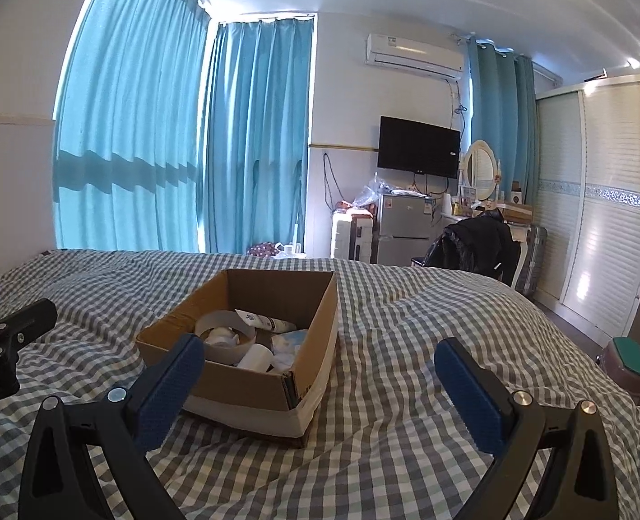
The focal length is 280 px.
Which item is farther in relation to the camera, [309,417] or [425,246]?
[425,246]

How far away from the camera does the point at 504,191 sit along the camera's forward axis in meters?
2.114

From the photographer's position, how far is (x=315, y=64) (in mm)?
1942

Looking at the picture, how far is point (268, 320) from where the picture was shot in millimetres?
383

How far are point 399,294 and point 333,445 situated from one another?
40.0 cm

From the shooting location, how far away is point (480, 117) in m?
1.974

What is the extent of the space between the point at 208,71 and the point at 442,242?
231.4 centimetres

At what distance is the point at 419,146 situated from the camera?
2047mm

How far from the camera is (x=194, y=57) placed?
5.366 ft

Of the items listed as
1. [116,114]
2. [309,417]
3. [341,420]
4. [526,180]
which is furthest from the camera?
[526,180]

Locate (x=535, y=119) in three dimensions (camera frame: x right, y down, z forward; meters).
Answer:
(2.159, -1.398, 1.898)

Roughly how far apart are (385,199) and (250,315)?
66.51 inches

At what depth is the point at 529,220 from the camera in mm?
1800

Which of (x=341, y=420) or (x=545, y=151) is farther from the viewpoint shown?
(x=545, y=151)

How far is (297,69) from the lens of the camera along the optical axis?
2.009 m

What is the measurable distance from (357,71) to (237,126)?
1.138 meters

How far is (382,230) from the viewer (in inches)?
75.64

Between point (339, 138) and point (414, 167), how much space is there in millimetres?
659

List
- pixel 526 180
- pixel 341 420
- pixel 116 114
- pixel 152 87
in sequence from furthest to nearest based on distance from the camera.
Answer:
1. pixel 526 180
2. pixel 152 87
3. pixel 116 114
4. pixel 341 420

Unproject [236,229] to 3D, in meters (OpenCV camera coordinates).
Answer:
(-0.747, -0.271, 2.402)

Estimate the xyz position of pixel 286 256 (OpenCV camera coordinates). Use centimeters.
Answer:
(-21.7, -2.2, 179.1)

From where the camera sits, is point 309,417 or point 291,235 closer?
point 309,417

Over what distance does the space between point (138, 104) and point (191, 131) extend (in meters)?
0.780
